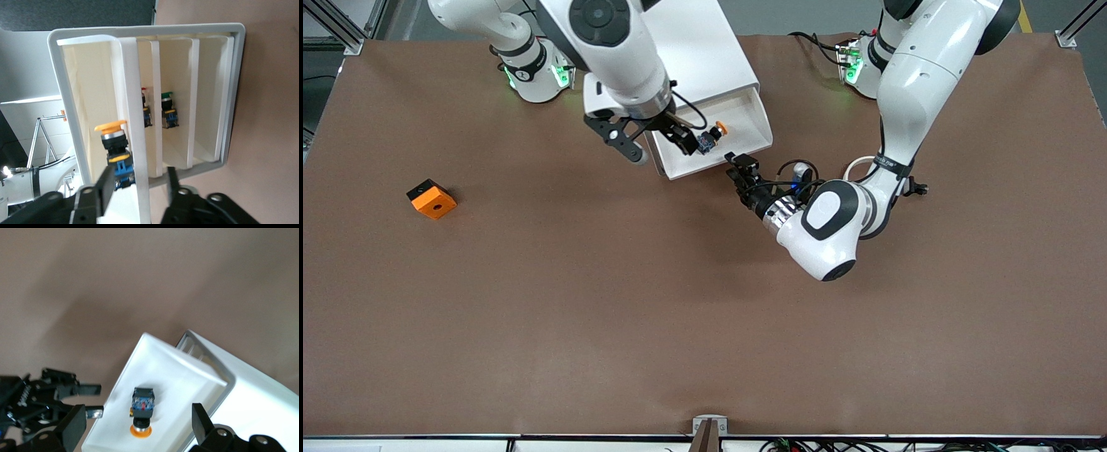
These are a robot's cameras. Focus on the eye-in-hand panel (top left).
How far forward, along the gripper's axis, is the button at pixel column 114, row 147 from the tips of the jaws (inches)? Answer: about 2.4 inches
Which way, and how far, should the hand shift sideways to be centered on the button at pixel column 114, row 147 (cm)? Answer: left by 3.4 centimeters
